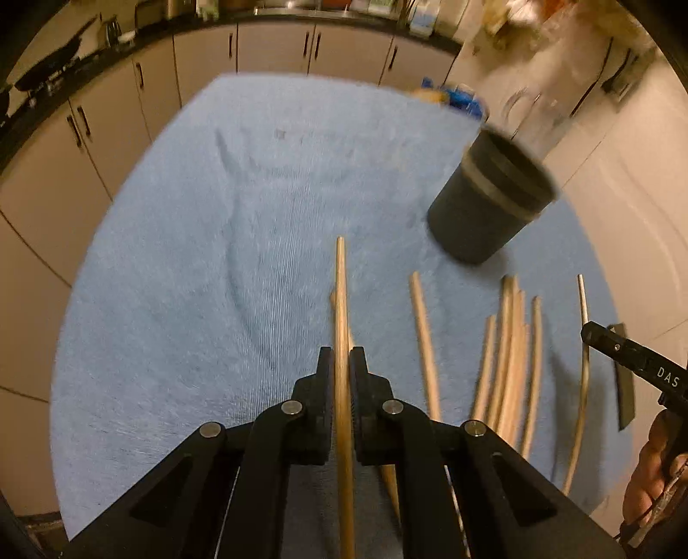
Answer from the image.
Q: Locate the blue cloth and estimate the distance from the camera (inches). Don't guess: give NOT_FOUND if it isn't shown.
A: (194, 280), 6 inches
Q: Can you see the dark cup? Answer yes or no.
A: Yes
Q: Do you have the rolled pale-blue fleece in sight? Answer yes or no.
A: No
